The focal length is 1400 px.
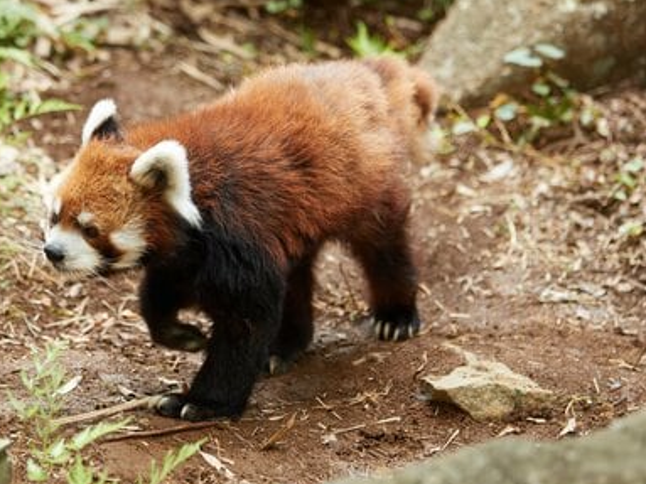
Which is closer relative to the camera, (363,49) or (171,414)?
(171,414)

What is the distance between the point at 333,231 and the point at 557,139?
221 centimetres

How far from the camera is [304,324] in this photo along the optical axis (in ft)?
17.3

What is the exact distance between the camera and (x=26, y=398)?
175 inches

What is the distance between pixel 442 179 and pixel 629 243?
1032 mm

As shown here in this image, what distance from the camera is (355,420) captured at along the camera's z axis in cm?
472

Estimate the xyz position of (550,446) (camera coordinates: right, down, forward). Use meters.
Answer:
(0.44, 0.39, 2.76)

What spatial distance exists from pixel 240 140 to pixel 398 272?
0.95 metres

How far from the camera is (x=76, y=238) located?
460cm

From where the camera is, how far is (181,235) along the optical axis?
15.0ft

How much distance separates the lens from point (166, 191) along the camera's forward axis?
451 cm

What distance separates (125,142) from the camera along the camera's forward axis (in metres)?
4.79

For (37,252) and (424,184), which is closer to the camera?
(37,252)

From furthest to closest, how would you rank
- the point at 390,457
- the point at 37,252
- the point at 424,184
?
1. the point at 424,184
2. the point at 37,252
3. the point at 390,457

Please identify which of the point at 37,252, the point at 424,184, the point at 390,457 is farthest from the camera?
the point at 424,184

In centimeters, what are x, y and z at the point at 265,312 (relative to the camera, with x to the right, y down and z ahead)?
(-19, 23, 461)

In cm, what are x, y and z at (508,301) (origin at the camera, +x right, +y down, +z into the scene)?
(76, 24, 579)

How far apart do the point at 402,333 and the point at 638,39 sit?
2.43 meters

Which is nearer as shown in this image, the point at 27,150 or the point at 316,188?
the point at 316,188

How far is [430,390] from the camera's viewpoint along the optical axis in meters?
4.81

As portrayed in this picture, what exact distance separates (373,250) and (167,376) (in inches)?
36.5

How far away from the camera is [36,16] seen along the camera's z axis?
23.5 feet

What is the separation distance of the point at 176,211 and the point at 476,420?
1205mm
